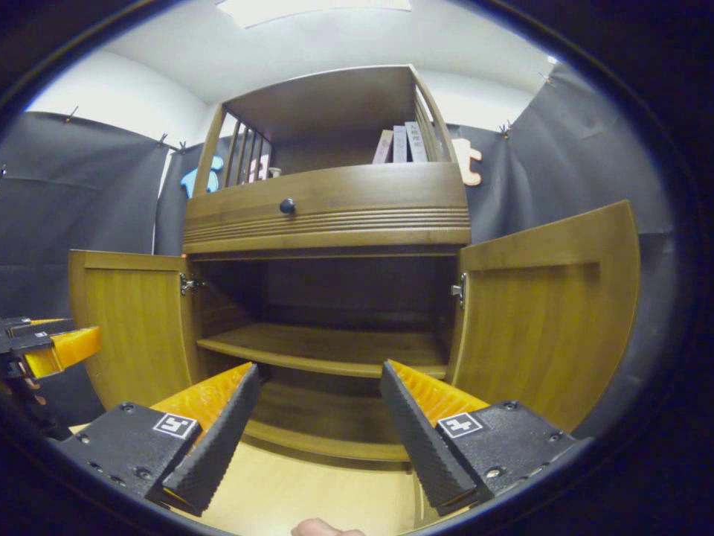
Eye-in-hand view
The distance between the lens and the shoe cabinet at (328, 286) is 653 mm.
The distance between the lens and the books at (400, 143) is 598 mm.
The distance between the lens and pixel (166, 325) is 348 mm.
The distance between the lens and pixel (387, 272) is 629 mm.
The distance between the lens and pixel (223, 219) is 384 mm.
The distance between the lens and pixel (506, 362) is 189 mm.
Relative to the camera, pixel (334, 435) sits at a depth of 456 mm.
